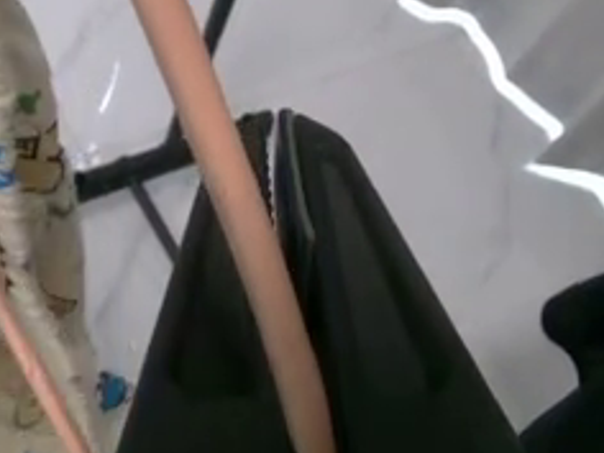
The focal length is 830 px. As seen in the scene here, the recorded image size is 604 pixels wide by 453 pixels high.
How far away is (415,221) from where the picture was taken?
1448 millimetres

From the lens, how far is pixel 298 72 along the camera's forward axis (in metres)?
1.516

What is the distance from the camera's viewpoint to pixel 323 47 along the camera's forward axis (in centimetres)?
157.0

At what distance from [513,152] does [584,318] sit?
0.812 meters

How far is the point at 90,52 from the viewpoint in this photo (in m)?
1.363

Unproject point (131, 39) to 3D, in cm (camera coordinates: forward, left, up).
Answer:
(139.1, 29.2, 32.4)

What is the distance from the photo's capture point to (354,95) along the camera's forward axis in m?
1.536

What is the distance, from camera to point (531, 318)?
4.694ft

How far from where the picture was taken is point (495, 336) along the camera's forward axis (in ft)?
4.563

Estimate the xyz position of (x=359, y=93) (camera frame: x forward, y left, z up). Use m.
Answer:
(1.544, -0.104, 0.250)

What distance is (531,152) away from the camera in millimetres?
1611

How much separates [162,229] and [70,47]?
0.369 meters

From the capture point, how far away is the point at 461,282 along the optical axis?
142.1 cm

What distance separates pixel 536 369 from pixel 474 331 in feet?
0.367

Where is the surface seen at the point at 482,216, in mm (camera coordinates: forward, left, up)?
(1503, -312, 23)

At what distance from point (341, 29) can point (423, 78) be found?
0.183 meters
